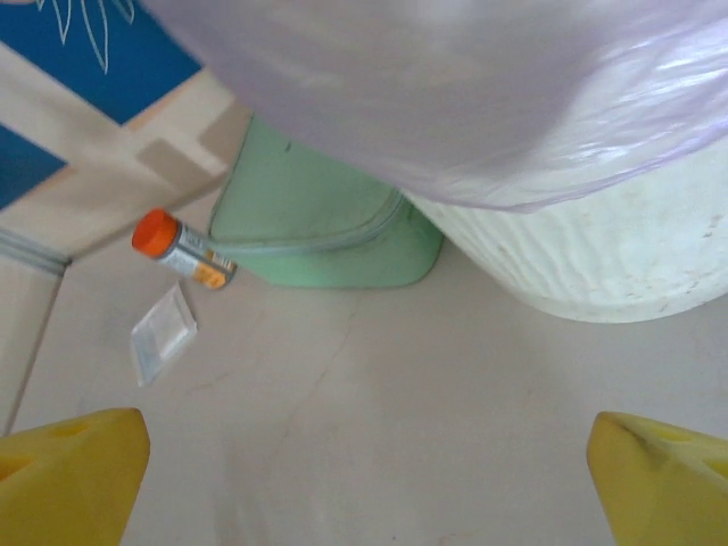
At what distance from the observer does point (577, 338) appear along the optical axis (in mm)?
304

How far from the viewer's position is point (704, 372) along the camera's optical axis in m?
0.259

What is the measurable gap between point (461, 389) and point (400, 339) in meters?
0.068

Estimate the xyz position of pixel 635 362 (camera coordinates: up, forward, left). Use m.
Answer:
(-0.056, 0.280, -0.173)

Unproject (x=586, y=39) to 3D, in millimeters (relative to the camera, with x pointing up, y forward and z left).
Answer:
(48, 90, -46)

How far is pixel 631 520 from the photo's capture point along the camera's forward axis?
0.265 ft

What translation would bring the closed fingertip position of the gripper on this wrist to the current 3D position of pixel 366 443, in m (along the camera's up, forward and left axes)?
(-0.102, 0.262, -0.003)

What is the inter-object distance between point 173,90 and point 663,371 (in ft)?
1.882

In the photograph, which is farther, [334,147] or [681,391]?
[681,391]

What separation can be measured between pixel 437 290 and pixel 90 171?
1.881 feet

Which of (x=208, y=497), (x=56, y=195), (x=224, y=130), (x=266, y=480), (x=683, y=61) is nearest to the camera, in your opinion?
(x=683, y=61)

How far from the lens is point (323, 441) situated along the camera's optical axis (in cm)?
37.8

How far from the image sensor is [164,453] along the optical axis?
47.5cm

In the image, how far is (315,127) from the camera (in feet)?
0.443

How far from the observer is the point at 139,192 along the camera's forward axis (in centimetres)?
70.5

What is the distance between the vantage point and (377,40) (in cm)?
9.9

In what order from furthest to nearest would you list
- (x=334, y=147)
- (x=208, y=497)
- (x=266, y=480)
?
(x=208, y=497) → (x=266, y=480) → (x=334, y=147)

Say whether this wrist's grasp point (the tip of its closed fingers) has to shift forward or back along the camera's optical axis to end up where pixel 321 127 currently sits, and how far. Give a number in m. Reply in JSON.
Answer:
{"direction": "forward", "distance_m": 0.040}

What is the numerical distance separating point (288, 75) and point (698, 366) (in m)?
0.284

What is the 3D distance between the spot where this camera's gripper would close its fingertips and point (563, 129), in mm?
88

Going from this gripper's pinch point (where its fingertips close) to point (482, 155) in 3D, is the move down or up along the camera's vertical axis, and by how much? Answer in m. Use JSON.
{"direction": "up", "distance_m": 0.067}

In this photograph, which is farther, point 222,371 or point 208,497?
point 222,371

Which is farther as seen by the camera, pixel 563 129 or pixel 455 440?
pixel 455 440

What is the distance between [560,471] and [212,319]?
395 mm

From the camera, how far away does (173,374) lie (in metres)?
0.521

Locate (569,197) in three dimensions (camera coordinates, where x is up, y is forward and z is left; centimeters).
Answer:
(2.4, 14.2, -6.6)

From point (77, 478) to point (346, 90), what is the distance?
101 mm
